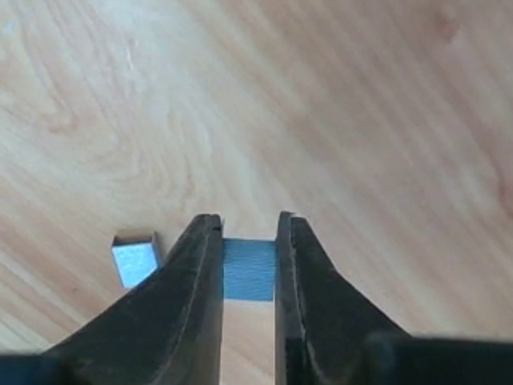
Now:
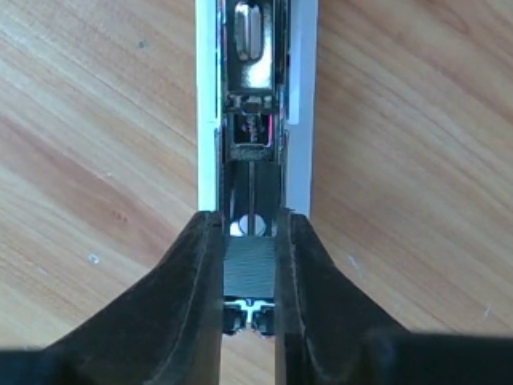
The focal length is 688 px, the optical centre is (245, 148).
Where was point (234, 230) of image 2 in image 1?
moved
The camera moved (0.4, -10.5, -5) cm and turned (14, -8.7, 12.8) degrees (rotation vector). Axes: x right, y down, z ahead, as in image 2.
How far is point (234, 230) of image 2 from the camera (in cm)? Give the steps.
Same point in image 1: it moved, so can't triangulate
Depth: about 15.9 cm
